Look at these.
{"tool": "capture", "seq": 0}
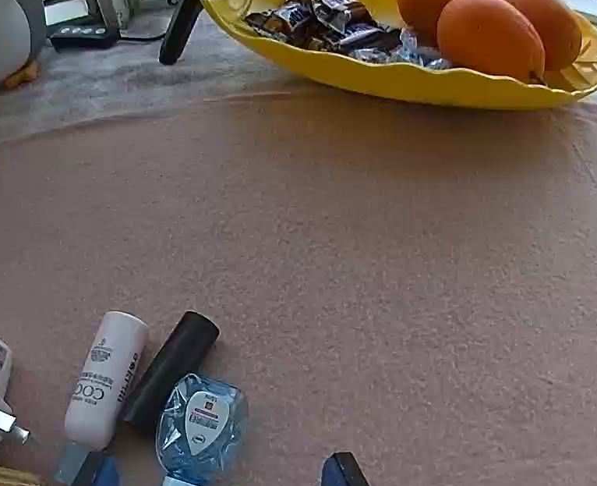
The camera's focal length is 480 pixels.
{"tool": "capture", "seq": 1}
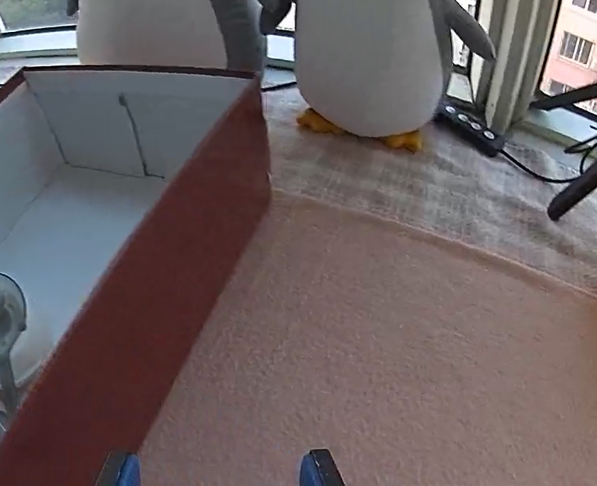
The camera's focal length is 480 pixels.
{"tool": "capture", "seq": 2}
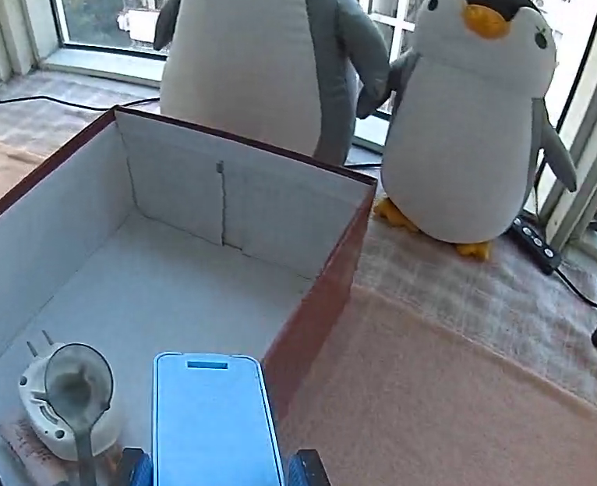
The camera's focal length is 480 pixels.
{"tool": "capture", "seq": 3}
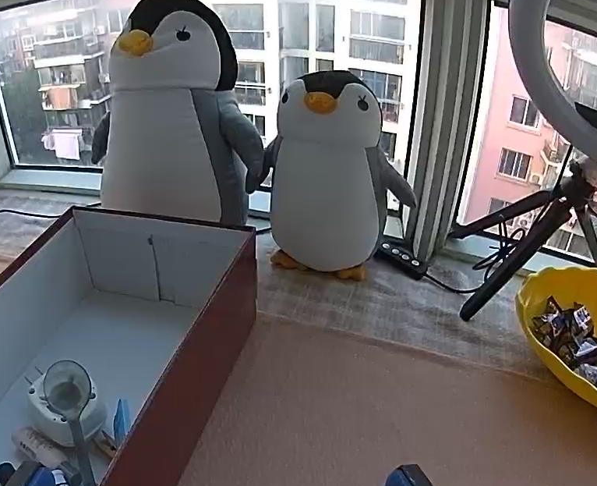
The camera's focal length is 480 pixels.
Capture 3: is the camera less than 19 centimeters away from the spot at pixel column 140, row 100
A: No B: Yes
A: No
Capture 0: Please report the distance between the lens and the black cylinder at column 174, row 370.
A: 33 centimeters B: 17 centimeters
B: 17 centimeters
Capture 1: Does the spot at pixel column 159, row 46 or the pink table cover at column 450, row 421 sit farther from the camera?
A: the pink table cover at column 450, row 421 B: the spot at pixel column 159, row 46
B: the spot at pixel column 159, row 46
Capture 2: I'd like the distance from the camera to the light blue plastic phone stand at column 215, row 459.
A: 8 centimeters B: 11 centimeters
B: 11 centimeters
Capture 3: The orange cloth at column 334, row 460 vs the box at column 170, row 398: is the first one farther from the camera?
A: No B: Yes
B: Yes
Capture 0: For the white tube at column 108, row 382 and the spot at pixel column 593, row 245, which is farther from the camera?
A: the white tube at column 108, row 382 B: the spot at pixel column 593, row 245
B: the spot at pixel column 593, row 245
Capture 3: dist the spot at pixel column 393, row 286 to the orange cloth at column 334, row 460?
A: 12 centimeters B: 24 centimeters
B: 24 centimeters
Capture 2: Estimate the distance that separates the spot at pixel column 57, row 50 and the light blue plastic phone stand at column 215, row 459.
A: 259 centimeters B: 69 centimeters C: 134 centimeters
B: 69 centimeters
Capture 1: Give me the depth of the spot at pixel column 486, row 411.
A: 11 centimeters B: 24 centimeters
B: 24 centimeters
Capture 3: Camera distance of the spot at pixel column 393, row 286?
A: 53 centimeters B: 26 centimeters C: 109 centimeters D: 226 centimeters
A: 53 centimeters
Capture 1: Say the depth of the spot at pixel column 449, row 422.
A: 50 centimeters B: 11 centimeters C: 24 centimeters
C: 24 centimeters
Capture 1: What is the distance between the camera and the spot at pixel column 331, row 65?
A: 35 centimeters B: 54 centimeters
A: 35 centimeters
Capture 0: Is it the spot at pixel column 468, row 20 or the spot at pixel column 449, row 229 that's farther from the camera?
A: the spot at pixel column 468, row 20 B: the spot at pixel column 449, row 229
A: the spot at pixel column 468, row 20
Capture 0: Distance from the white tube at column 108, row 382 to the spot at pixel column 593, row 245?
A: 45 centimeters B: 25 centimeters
B: 25 centimeters
